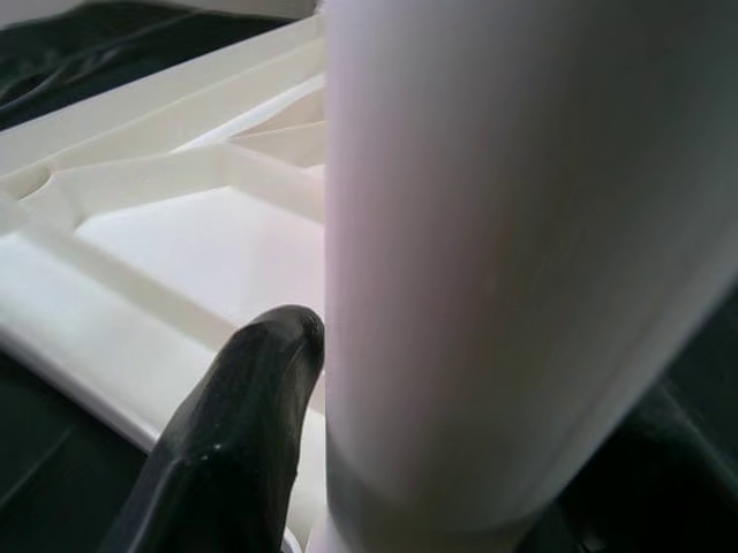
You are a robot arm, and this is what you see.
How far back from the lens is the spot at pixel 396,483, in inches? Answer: Estimated at 2.5 inches.
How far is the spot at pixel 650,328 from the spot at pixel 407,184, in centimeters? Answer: ~4.5 centimeters
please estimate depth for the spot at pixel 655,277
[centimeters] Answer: 6.7 centimeters from the camera.
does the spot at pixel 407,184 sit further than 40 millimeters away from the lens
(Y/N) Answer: Y
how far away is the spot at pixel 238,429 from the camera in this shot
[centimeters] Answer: Roughly 5.9 centimeters.
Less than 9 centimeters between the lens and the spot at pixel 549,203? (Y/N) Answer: Y
